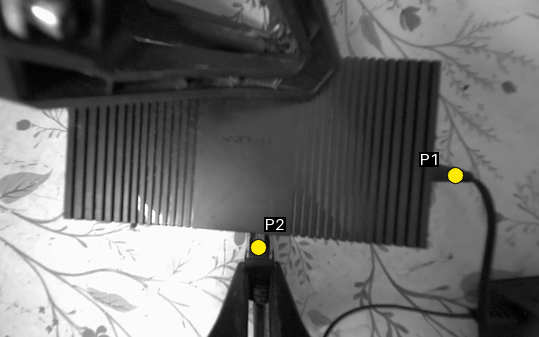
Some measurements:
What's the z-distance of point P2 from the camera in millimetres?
90 millimeters.
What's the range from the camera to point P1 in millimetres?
93 millimeters.
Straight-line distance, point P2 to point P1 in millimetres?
102 millimeters.
